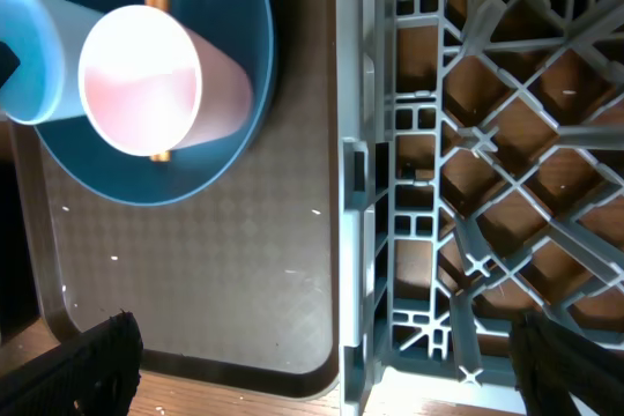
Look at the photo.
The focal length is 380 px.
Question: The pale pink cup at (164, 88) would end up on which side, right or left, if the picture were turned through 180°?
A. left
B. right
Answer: B.

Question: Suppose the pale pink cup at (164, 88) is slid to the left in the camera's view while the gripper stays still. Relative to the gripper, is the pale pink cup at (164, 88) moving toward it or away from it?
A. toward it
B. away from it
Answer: B.

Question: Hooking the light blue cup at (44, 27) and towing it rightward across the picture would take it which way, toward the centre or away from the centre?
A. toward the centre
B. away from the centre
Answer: A.

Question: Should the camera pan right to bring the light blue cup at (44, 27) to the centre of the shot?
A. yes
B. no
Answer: B.

